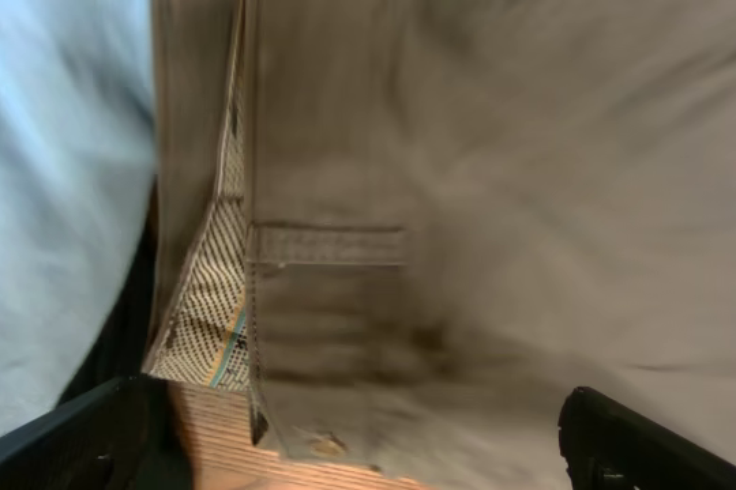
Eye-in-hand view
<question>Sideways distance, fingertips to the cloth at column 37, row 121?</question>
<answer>The side offset from the fingertips to the cloth at column 37, row 121 works out to 9.3 cm to the left.</answer>
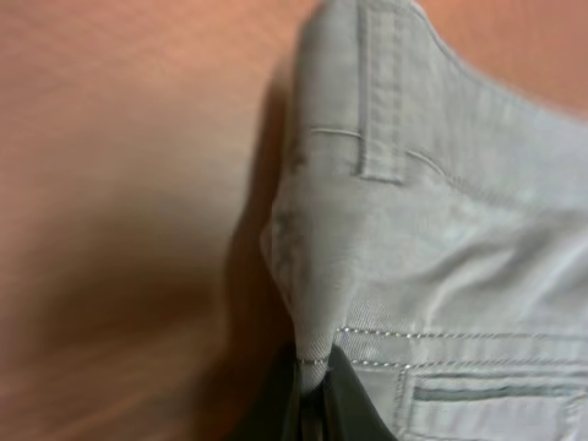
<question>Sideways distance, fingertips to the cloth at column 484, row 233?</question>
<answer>The side offset from the fingertips to the cloth at column 484, row 233 works out to 6.3 cm to the right.</answer>
